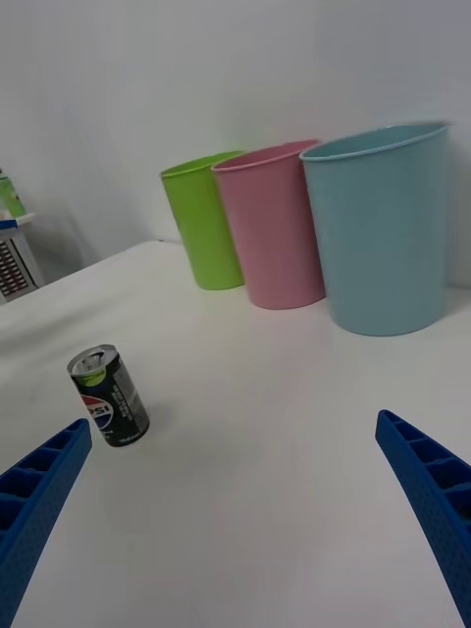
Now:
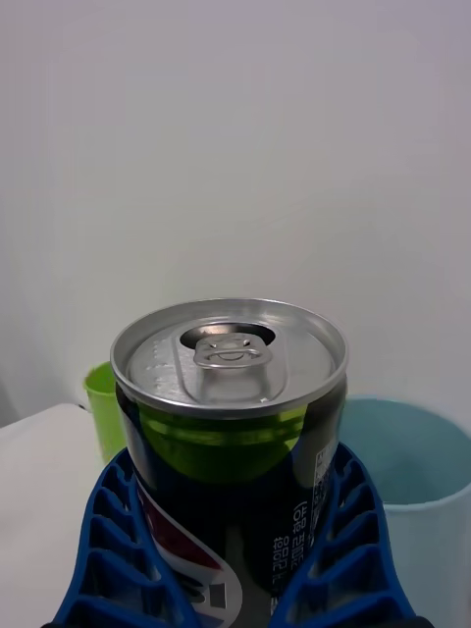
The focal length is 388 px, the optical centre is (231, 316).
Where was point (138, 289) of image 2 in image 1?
[191, 105]
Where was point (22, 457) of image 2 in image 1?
[121, 270]
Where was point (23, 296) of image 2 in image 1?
[97, 153]
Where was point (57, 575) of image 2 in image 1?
[160, 312]
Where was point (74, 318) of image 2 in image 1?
[142, 157]
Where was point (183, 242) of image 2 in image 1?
[223, 41]
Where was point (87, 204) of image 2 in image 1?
[137, 34]
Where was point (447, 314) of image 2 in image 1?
[440, 22]
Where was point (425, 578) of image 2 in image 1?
[399, 208]
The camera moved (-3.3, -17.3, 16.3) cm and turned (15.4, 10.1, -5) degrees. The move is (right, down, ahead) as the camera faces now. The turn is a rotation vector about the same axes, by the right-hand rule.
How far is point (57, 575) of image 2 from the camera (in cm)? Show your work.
In image 1: (160, 312)
Lens distortion: too large to triangulate
Depth ≈ 48.9 cm
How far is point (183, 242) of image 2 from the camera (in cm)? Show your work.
In image 1: (223, 41)
Lens distortion: too large to triangulate
Depth ≈ 56.6 cm
